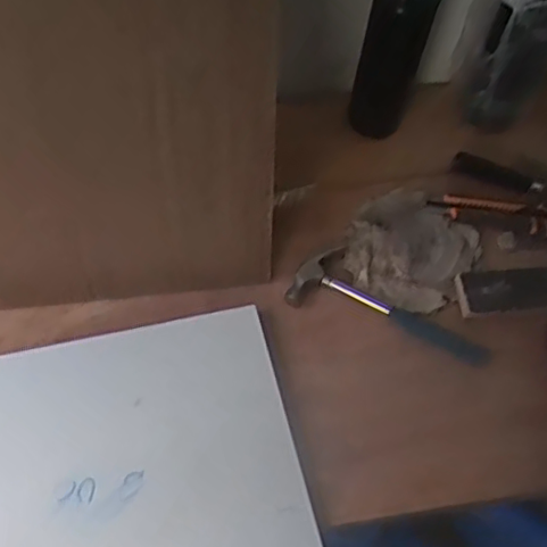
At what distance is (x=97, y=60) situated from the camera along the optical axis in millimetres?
695

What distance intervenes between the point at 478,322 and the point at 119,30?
529 mm

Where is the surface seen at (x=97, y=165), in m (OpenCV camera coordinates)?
(-0.192, -0.113, 0.779)

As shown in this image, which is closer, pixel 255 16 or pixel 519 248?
pixel 255 16

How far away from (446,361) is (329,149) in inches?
15.17

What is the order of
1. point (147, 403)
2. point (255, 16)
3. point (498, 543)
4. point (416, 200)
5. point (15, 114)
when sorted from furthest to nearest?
point (498, 543) > point (416, 200) > point (147, 403) > point (15, 114) > point (255, 16)

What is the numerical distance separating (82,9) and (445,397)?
56.6 centimetres

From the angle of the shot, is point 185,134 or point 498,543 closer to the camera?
point 185,134

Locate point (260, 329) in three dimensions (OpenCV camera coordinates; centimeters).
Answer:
(-1.6, 7.1, 85.7)

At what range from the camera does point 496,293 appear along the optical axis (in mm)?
896

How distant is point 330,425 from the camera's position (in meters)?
0.828

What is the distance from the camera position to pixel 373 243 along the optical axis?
92.3cm

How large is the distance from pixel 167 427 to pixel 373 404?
0.824 feet

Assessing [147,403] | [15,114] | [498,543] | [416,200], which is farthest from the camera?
[498,543]

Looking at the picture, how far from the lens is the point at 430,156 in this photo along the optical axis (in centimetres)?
111.3

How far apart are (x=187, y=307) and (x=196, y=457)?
200 mm

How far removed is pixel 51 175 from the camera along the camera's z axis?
779 mm

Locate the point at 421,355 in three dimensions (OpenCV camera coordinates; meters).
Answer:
(0.181, 0.103, 0.857)

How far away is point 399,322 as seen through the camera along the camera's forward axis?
88.0 cm

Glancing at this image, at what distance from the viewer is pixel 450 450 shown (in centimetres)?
81.4

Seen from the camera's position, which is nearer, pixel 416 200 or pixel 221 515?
pixel 221 515

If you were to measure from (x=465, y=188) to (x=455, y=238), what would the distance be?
77 millimetres

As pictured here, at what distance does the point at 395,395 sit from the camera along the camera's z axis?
2.754ft
